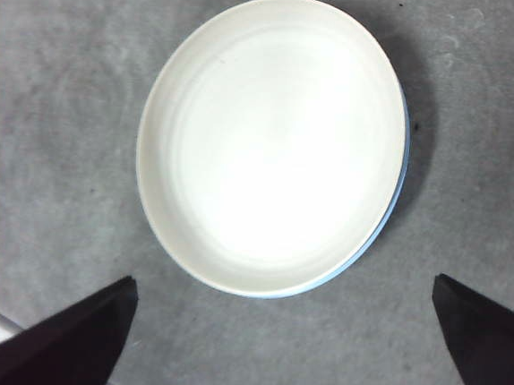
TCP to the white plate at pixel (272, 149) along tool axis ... 7in
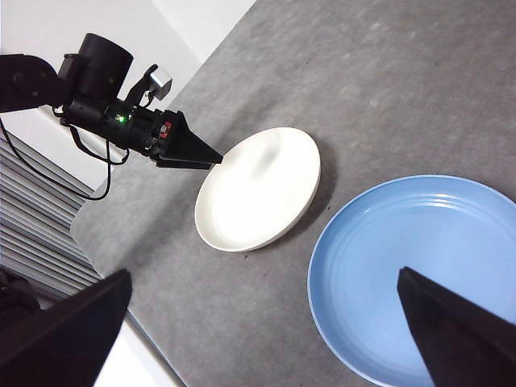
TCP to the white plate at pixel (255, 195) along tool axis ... 15in
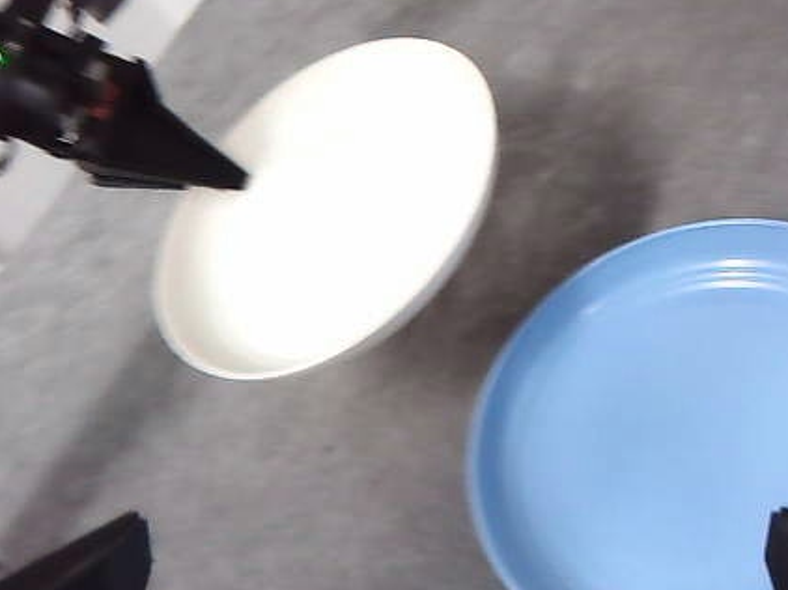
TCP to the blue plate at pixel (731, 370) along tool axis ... 9in
